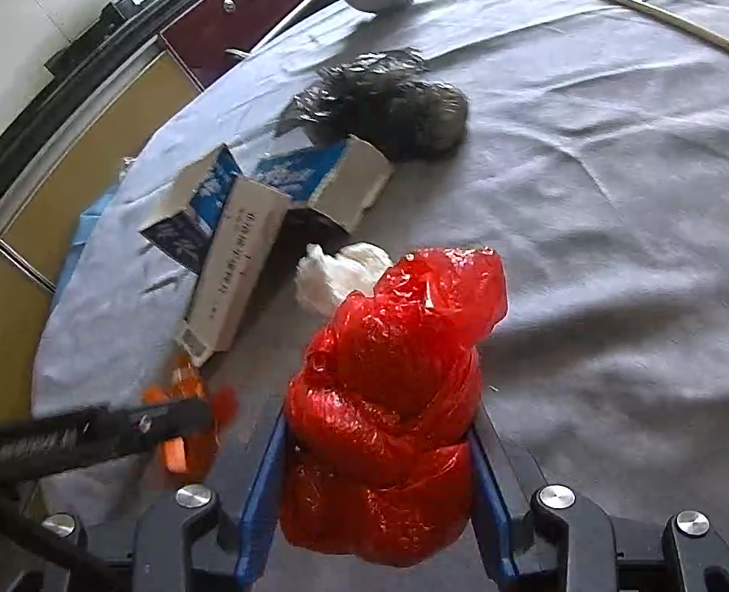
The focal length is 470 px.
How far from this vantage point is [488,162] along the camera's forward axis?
10.39 inches

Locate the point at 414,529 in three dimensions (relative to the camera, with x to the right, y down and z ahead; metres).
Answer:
(0.010, 0.050, 0.091)

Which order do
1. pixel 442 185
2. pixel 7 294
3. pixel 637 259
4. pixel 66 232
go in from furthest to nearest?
pixel 66 232 → pixel 7 294 → pixel 442 185 → pixel 637 259

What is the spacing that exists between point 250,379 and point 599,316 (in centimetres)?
18.2

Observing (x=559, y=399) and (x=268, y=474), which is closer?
(x=268, y=474)

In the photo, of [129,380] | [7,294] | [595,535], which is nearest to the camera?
[595,535]

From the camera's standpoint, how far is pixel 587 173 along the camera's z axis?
22.3 centimetres

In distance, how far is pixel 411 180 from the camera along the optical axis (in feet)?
0.944

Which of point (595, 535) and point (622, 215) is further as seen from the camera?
point (622, 215)

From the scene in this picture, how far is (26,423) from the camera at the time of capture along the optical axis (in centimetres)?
12.9

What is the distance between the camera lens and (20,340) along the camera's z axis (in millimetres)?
507

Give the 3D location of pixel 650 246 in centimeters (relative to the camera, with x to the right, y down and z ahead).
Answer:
(12.8, -2.1, 18.2)

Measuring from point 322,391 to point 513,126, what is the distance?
0.237 meters

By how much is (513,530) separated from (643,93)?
276 mm

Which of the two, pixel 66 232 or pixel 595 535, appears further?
pixel 66 232

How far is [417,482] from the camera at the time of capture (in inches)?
3.65

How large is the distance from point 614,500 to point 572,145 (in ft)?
0.629

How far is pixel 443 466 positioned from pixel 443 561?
87mm

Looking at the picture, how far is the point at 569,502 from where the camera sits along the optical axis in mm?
74

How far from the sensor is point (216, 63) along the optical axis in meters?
0.735

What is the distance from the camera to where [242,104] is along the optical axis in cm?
54.5

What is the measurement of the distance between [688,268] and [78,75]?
2.536 feet

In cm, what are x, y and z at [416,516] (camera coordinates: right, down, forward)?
(1.1, 4.7, 9.1)
